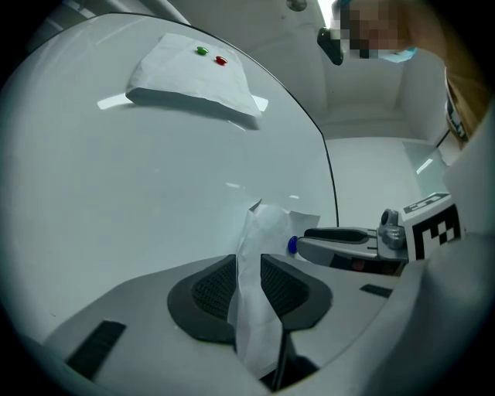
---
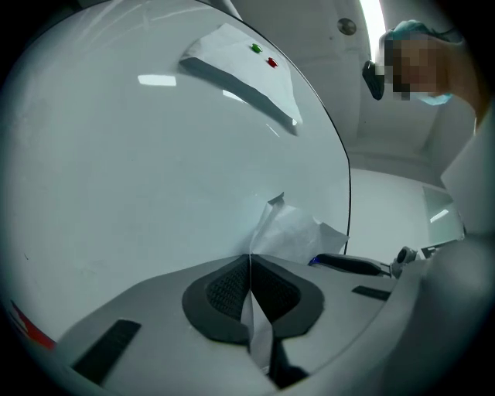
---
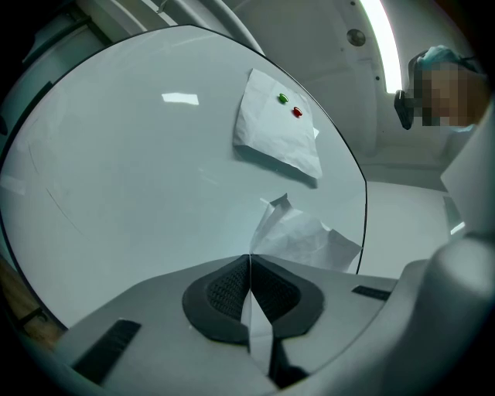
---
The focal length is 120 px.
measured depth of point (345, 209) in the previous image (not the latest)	35 centimetres
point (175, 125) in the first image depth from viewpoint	10 centimetres
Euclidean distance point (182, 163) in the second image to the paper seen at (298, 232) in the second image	15 centimetres
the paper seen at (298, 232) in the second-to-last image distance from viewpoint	14 centimetres
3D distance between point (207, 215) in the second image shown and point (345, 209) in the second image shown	47 centimetres
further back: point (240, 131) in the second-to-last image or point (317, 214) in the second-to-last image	Point (317, 214) in the second-to-last image
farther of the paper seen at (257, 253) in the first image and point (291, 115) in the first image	Point (291, 115) in the first image
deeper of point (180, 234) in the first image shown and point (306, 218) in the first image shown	Point (306, 218) in the first image shown
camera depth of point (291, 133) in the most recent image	22 centimetres
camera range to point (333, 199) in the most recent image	27 centimetres
